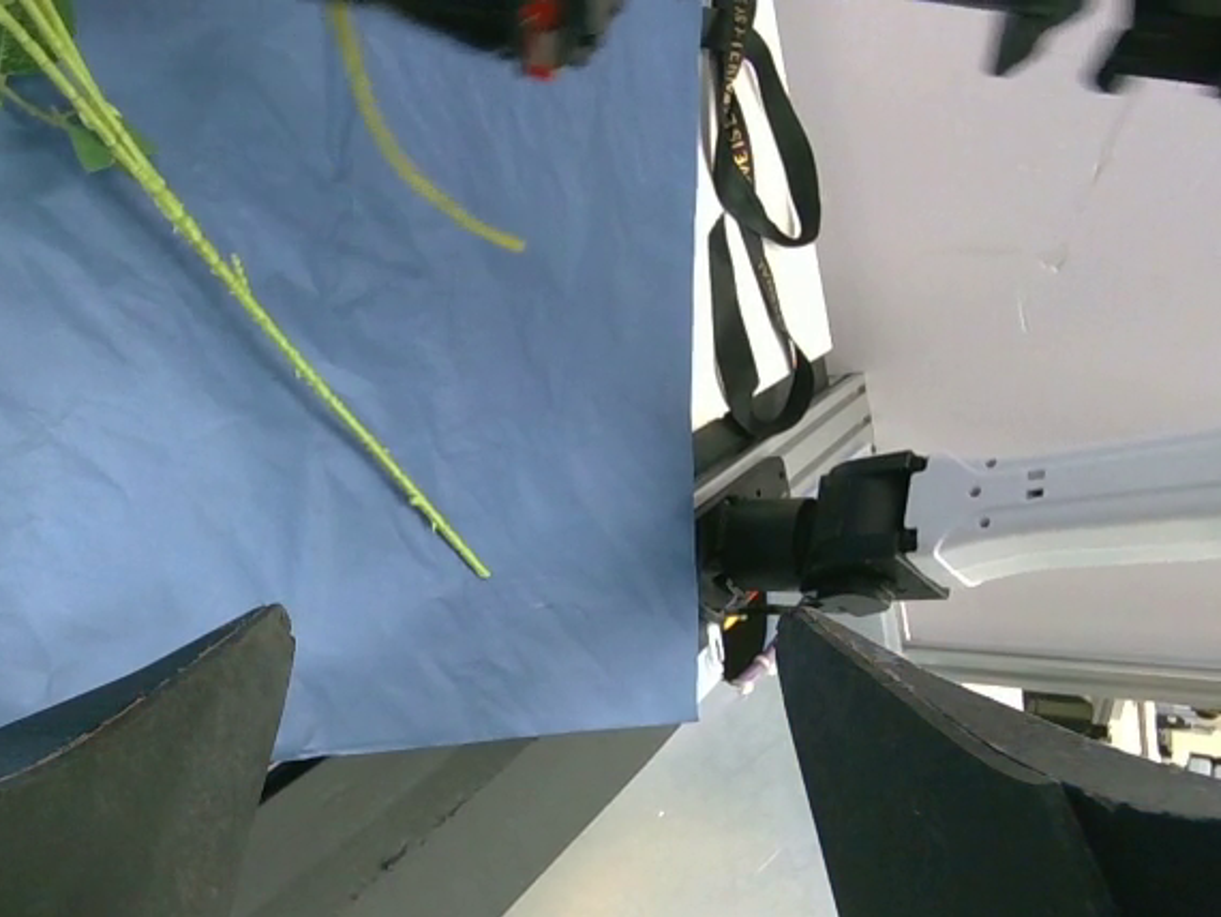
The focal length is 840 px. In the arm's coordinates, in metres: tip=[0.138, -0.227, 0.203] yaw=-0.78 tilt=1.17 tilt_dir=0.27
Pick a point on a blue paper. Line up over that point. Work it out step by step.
Blue paper: at (95, 472)
Where the gripper would land: (91, 593)
Gap right in the image: about 0.000 m
Gap up in the image: about 0.040 m
Image right, in the arm's axes = (cos(yaw), sin(yaw)) = (cos(-0.78), sin(-0.78)) = (0.711, -0.703)
Image up, in the arm's axes = (-sin(yaw), cos(yaw)) = (0.703, 0.711)
Move = gap right * image right + gap up * image up = 0.000 * (0.711, -0.703) + 0.040 * (0.703, 0.711) = (0.028, 0.028) m
Goal = tip + move = (0.138, -0.227) + (0.028, 0.028) = (0.166, -0.199) m
Length of the move = sqrt(0.028^2 + 0.028^2) = 0.040 m
Lined up already (within 0.02 m)? 0.040 >= 0.02, so no
